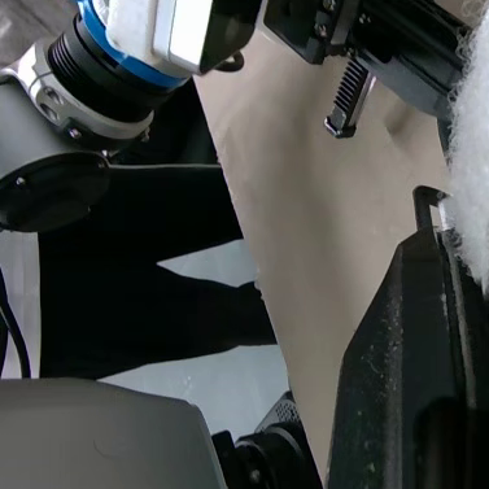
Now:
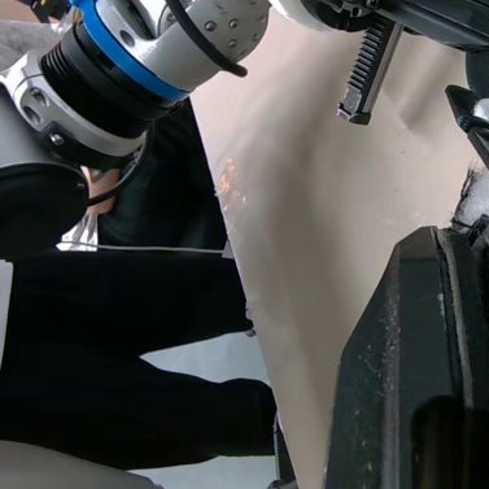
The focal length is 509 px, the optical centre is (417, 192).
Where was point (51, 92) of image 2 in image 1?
[63, 91]
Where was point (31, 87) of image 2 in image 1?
[44, 86]
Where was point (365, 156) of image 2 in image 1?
[352, 153]
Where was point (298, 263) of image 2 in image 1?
[296, 240]
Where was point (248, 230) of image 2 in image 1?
[249, 195]
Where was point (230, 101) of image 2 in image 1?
hidden
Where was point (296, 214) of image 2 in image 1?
[292, 193]
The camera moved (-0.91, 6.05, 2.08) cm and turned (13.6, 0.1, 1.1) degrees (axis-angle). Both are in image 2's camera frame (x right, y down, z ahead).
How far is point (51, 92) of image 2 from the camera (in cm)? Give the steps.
Match in image 1: (63, 91)
Lens distortion: too large to triangulate
Estimated depth ≈ 23.2 cm
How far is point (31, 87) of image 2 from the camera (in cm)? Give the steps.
Match in image 1: (44, 86)
Lens distortion: too large to triangulate
Estimated depth ≈ 23.0 cm
